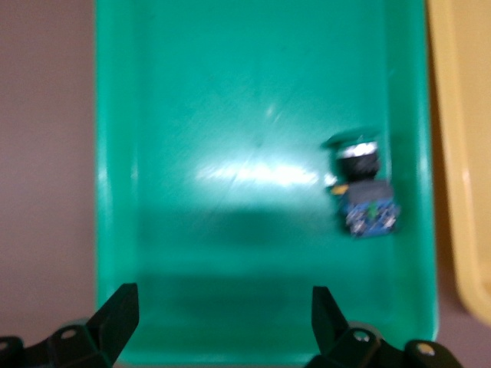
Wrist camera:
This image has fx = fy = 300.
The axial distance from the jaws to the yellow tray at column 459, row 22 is 3.9 inches.
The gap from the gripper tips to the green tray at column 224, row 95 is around 6.3 inches.
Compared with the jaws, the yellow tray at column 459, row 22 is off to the right.
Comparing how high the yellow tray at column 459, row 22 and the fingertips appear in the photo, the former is higher.
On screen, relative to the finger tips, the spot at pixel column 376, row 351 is lower.
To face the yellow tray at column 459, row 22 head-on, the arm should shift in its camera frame up.
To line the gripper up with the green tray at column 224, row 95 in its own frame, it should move 0.3 inches left and 4.9 inches up.
